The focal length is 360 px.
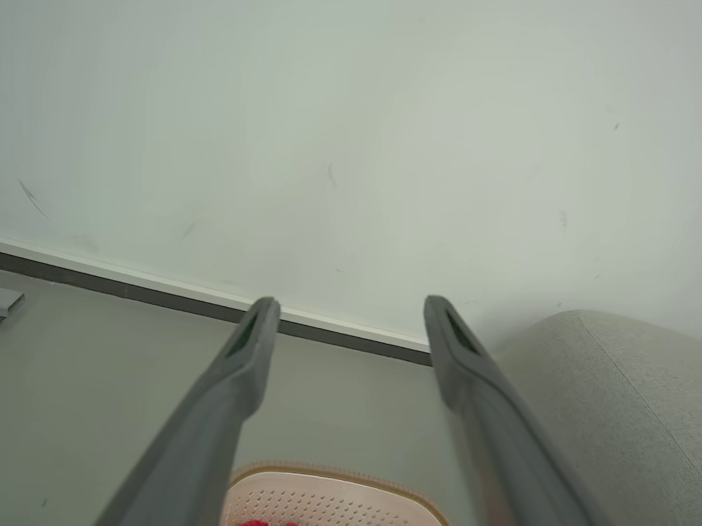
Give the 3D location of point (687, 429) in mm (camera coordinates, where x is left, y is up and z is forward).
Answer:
(-411, -203, 421)

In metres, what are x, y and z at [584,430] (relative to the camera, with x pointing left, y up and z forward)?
(-0.324, -0.233, 0.488)

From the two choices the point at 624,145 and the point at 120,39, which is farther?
the point at 624,145

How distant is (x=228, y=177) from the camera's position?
595 millimetres

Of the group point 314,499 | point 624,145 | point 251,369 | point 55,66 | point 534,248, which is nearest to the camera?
point 251,369

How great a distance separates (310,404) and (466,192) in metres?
0.479

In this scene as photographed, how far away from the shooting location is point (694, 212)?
67.5cm

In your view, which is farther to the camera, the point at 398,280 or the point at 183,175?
the point at 398,280

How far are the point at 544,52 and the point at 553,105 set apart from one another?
80mm

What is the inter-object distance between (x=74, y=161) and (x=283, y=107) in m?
0.352

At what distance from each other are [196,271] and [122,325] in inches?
6.64

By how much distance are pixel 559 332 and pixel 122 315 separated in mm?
794

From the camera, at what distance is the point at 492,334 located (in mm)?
825

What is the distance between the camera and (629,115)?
1.885ft

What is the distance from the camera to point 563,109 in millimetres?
565

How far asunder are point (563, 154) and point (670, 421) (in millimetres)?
417

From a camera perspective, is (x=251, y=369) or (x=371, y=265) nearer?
(x=251, y=369)

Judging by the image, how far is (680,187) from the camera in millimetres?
646

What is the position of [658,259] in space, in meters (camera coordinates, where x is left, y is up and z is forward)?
(-0.627, 0.007, 0.732)

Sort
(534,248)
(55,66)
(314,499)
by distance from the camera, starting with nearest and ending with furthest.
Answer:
(314,499) → (55,66) → (534,248)

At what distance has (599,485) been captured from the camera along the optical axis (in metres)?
0.440

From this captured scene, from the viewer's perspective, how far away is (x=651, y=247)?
715 mm

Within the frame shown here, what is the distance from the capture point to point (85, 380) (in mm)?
548
